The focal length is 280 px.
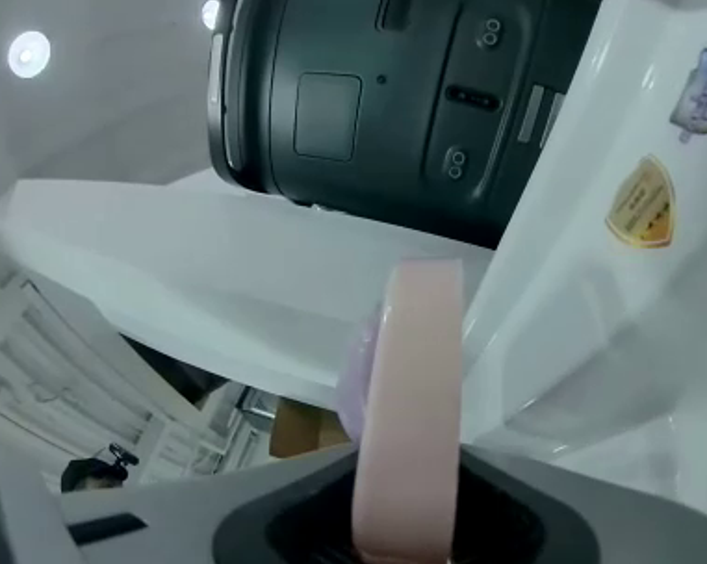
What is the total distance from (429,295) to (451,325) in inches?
0.56

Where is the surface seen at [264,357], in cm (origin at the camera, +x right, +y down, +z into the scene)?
(-15.1, 12.2, 45.9)

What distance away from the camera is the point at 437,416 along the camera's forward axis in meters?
0.08

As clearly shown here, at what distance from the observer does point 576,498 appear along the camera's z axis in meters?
0.05

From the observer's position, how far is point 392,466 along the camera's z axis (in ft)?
0.23

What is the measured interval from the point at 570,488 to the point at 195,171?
0.72m

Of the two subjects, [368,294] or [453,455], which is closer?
[453,455]

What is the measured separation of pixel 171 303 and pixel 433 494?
0.48m

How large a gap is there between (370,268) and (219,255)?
0.771ft

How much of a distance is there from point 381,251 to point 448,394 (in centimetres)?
40.4

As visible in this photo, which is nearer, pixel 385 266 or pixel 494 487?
pixel 494 487

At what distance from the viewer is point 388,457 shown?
72mm

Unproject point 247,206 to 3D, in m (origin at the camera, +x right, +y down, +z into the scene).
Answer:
(-0.204, -0.144, 0.537)

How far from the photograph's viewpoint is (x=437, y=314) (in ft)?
0.31

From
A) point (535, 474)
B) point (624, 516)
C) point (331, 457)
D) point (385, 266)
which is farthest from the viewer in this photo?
point (385, 266)

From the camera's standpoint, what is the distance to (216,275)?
1.321 ft

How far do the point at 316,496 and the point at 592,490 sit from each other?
79 millimetres

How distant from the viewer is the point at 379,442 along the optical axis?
0.08 meters

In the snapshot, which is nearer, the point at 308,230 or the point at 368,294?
the point at 368,294

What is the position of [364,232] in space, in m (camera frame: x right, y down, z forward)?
(0.019, -0.089, 0.507)

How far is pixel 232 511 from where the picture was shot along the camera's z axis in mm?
56

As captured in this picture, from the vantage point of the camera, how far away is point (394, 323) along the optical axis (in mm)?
97

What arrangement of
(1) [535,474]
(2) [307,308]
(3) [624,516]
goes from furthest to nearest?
(2) [307,308]
(1) [535,474]
(3) [624,516]
